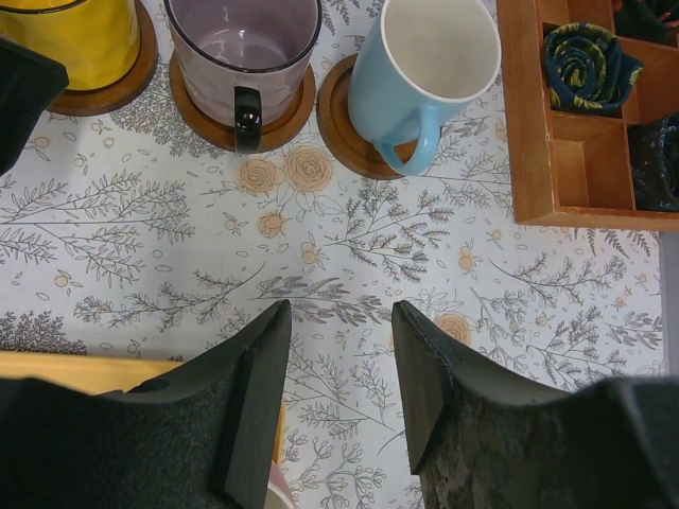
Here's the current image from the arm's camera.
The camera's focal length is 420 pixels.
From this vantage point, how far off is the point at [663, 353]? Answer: 41.5cm
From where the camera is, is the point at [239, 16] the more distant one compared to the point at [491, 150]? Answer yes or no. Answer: no
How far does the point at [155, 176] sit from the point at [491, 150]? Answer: 29.1cm
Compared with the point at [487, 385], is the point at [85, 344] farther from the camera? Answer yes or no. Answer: yes
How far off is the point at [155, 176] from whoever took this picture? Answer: 29.9cm
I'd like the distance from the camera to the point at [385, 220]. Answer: 34.6cm
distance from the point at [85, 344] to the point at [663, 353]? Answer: 51.7cm
